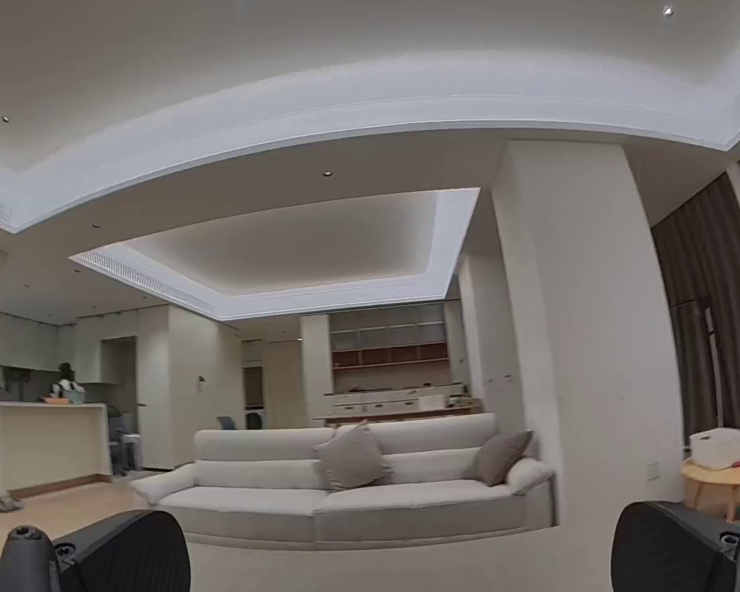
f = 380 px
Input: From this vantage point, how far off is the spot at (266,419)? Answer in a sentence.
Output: Its depth is about 6.80 m.
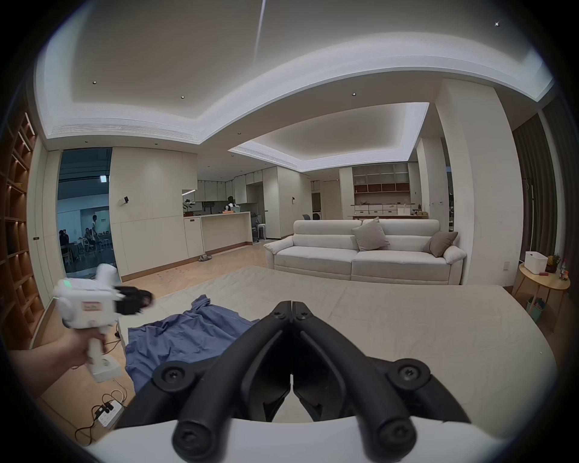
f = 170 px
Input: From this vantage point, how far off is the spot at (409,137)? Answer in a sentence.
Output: Its depth is about 2.95 m.
